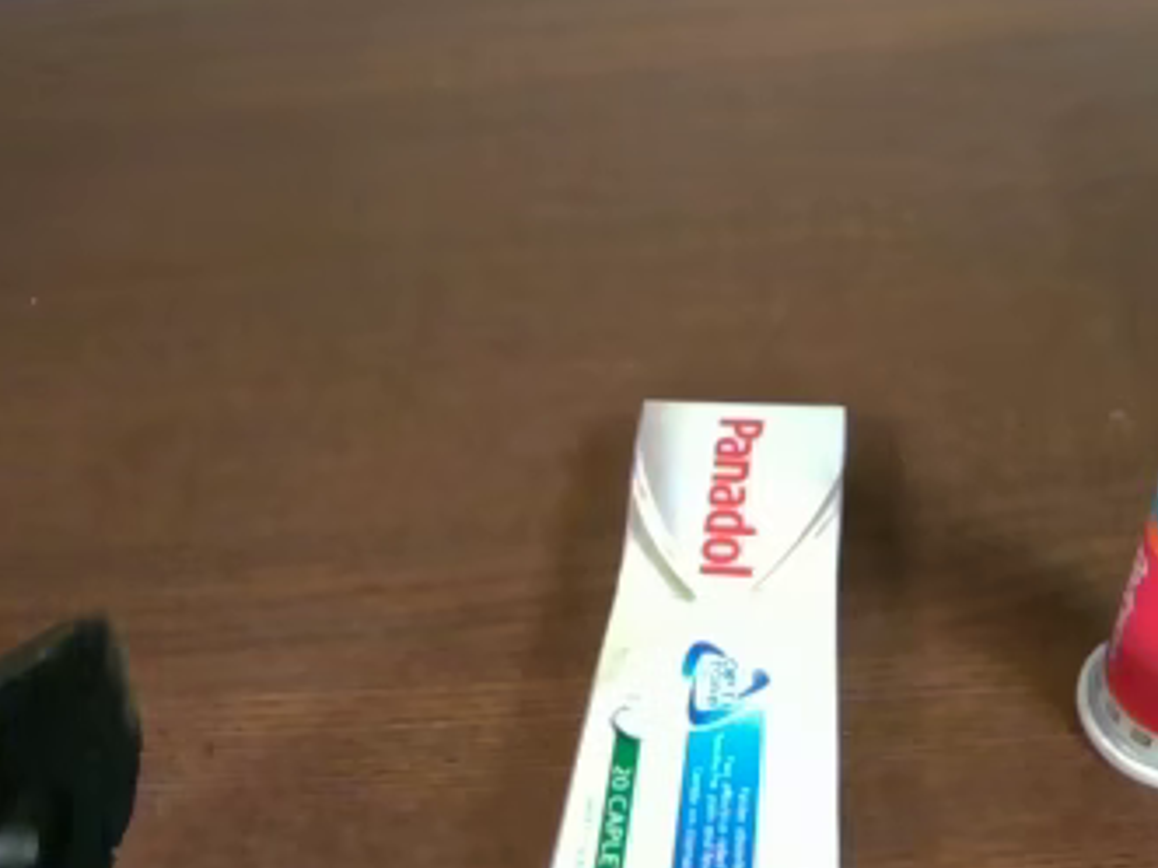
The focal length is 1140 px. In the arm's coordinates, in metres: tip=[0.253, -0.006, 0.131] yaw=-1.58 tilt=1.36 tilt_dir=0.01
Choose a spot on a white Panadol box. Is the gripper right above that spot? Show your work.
White Panadol box: pixel (701, 799)
Spot straight below the gripper: below the image
Gap right in the image ~ -0.007 m
Gap up in the image ~ 0.048 m
Image right, in the arm's axes = (cos(yaw), sin(yaw)) = (cos(-1.58), sin(-1.58)) = (-0.009, -1.000)
Image up, in the arm's axes = (-sin(yaw), cos(yaw)) = (1.000, -0.009)
Move = gap right * image right + gap up * image up = -0.007 * (-0.009, -1.000) + 0.048 * (1.000, -0.009) = (0.048, 0.007) m
Target = tip + move = (0.253, -0.006) + (0.048, 0.007) = (0.301, 0.001) m
Length of the move = sqrt(0.048**2 + 0.007**2) = 0.049 m
Lined up (within 0.02 m)? 0.049 >= 0.02, so no
